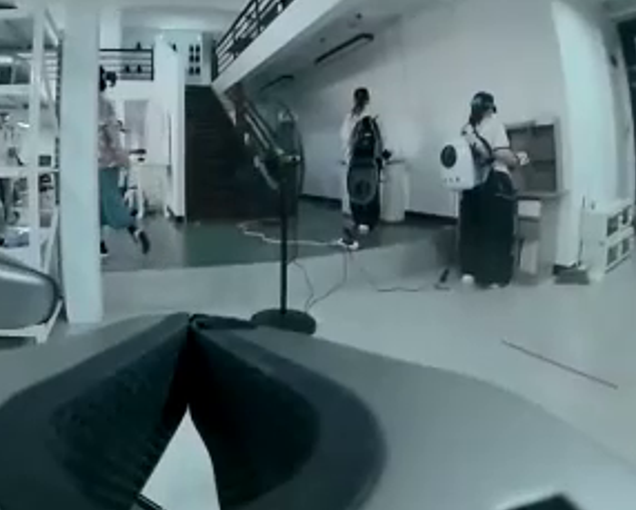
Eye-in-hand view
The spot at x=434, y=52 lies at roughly 3688 millimeters from the camera.
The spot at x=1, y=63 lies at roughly 1077 millimeters from the camera.
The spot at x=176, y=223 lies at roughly 3979 millimeters from the camera.
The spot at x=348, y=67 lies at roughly 4965 millimeters from the camera.
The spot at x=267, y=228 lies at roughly 4001 millimeters from the camera.
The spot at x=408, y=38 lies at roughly 3919 millimeters from the camera.
